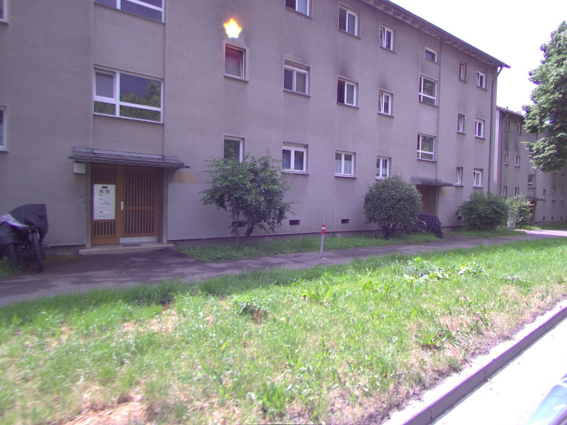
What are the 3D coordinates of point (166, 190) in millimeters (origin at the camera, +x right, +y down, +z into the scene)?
(-3354, -620, 10068)

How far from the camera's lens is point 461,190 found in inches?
747

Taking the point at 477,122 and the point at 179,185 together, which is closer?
the point at 179,185

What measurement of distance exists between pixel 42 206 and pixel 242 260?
186 inches

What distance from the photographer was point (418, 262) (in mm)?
7014

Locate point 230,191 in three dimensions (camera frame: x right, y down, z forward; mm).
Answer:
(-1333, -518, 8867)

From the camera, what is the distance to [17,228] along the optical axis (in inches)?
270

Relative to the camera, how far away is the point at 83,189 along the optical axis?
8848mm

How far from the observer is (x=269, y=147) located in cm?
1193

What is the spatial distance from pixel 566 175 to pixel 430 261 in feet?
132

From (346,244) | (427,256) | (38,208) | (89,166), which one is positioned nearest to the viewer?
(38,208)

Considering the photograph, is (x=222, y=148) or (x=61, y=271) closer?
(x=61, y=271)

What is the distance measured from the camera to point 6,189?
26.3 ft

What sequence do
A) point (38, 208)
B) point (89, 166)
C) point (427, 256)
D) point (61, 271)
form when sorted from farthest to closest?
point (89, 166), point (427, 256), point (38, 208), point (61, 271)

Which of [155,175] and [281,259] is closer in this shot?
[281,259]

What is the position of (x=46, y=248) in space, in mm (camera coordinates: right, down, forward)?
(-4799, 707, 7169)

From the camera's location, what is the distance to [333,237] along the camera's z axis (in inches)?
486

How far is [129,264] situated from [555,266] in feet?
30.8

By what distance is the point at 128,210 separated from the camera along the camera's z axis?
998 centimetres

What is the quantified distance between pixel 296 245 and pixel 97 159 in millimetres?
5504

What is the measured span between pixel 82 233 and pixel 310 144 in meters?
7.87

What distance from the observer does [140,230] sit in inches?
401

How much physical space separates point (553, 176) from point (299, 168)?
34.5 m
